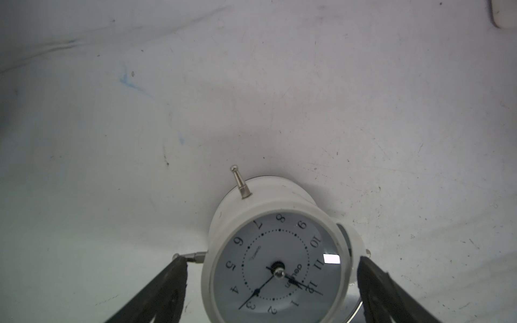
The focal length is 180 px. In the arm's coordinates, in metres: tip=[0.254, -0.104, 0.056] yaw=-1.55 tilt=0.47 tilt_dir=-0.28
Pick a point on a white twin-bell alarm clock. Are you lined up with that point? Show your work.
White twin-bell alarm clock: pixel (275, 252)
Going straight down, the gripper lands at: (267, 264)
Gap right in the picture ≈ 0.004 m
Gap up in the picture ≈ 0.006 m
Picture right, in the arm's axes = (cos(yaw), sin(yaw)) = (cos(-1.55), sin(-1.55)) = (0.021, -1.000)
Picture up, in the arm's axes = (-sin(yaw), cos(yaw)) = (1.000, 0.021)
Move = gap right × picture right + gap up × picture up = 0.004 × (0.021, -1.000) + 0.006 × (1.000, 0.021) = (0.006, -0.004) m
New position = tip + move = (0.254, -0.104) + (0.006, -0.004) = (0.260, -0.108) m
Distance to move = √(0.006² + (-0.004)²) = 0.007 m
Lined up (within 0.02 m)? 0.007 < 0.02, so yes
